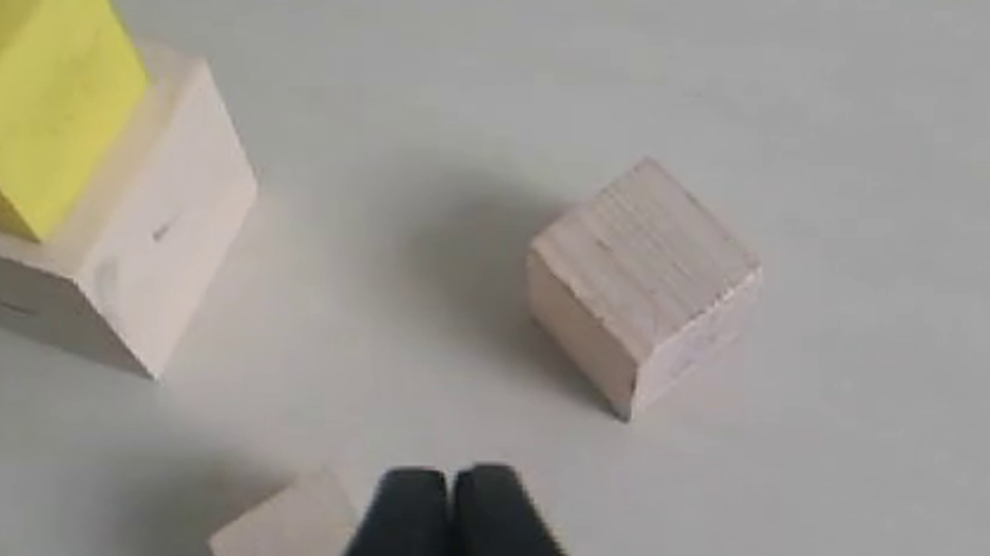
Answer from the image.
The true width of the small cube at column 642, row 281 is 0.06 m.
